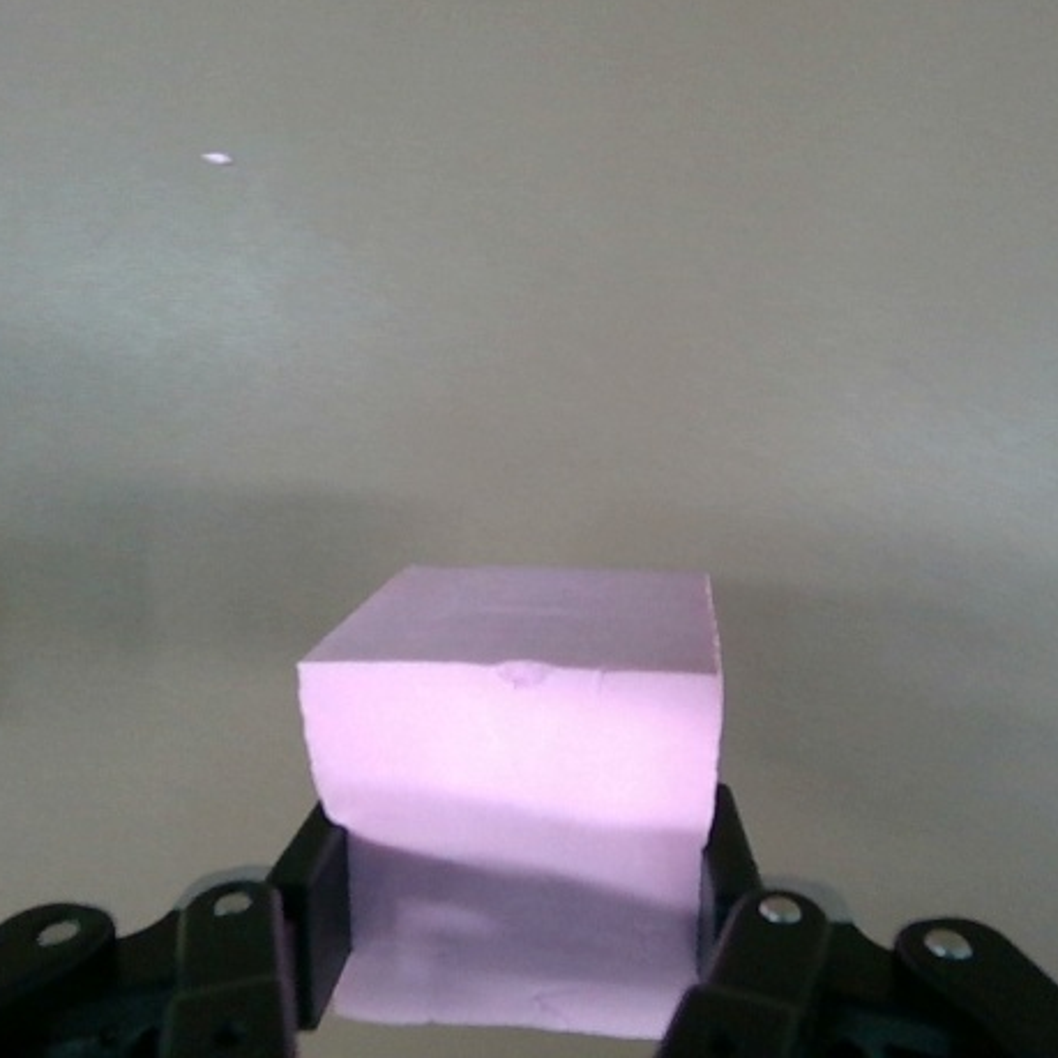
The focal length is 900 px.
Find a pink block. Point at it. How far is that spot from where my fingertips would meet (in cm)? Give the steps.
Where the fingertips would meet: pixel (529, 852), depth ≈ 16.4 cm
Pink block: pixel (515, 724), depth ≈ 12.8 cm
Forward = object depth − fingertip depth = 12.8 − 16.4 = -3.6 cm
Right of the fingertips ≈ 0.0 cm
Down from the fingertips ≈ -3.2 cm
Distance = √(forward² + right² + down²) = √((-3.6)² + 0.0² + (-3.2)²) = 4.8 cm
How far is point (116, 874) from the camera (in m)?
0.35
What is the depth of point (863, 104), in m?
0.33
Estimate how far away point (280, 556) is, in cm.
34.2
